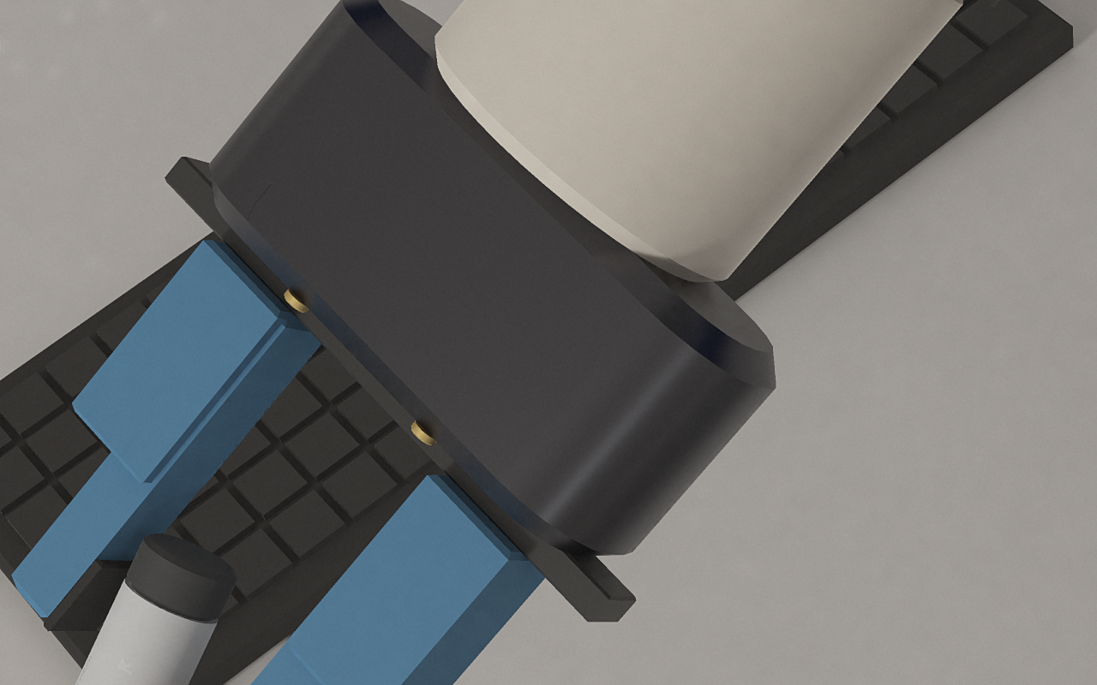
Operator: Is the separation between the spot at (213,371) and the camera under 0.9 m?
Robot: Yes
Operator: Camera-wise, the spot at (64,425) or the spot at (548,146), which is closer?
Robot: The spot at (548,146)
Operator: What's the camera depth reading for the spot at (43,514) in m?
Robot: 0.872 m
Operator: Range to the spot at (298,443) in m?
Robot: 0.872 m
